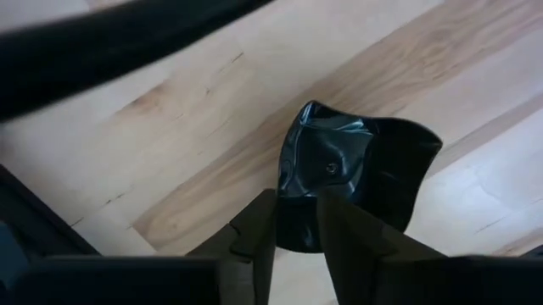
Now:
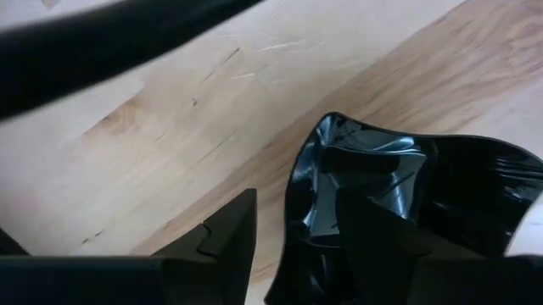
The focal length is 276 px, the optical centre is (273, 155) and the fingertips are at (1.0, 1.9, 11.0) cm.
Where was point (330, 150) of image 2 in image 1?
[306, 129]
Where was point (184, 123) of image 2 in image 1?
[198, 106]
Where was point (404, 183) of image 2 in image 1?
[357, 155]
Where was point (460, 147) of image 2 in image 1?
[392, 129]
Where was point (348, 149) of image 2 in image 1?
[319, 128]
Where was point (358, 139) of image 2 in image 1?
[326, 121]
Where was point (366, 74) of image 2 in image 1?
[331, 75]
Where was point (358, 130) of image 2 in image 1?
[328, 114]
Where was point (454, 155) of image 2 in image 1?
[389, 133]
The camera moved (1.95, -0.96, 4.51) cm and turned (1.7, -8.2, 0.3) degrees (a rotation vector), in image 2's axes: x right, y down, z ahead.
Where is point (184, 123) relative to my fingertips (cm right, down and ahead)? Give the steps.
Match in image 1: (198, 106)
Lens distortion: small
Corrected for the turn = (198, 106) rotated by (-1.7, 8.2, -0.3) degrees = (239, 116)
Disparity in x = 239 − 184 = 55 px
Pixels from centre = 239 − 273 = -34 px
Depth = (focal length × move right − pixels from centre × move ahead) / disparity = (276 × 1.95 − (-34) × 4.51) / 55 = (538.2 − (-153.34)) / 55 = 691.54 / 55 = 12.6 cm
Right of the camera = (x − centre x) × depth / focal length = (184 − 273) × 12.6 / 276 = -4.1 cm
Down from the camera = (y − centre y) × depth / focal length = (123 − 155) × 12.6 / 276 = -1.5 cm
Offset = (right, down, depth) − fingertips = (-4.1, -1.5, 12.6) − (1.0, 1.9, 11.0) = (-5.1, -3.4, 1.6) cm
Between the fingers? no
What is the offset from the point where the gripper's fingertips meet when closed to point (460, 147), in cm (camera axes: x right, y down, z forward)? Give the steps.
Match in image 1: (392, 129)
Lens distortion: small, but the parallax is too slight for a reliable depth
Depth by eye ≈ 10.3 cm
Right of the camera = (x − centre x) × depth / focal length = (460 − 273) × 10.3 / 276 = 7.0 cm
Down from the camera = (y − centre y) × depth / focal length = (147 − 155) × 10.3 / 276 = -0.3 cm
Offset = (right, down, depth) − fingertips = (7.0, -0.3, 10.3) − (1.0, 1.9, 11.0) = (6.0, -2.2, -0.7) cm
Between the fingers? no
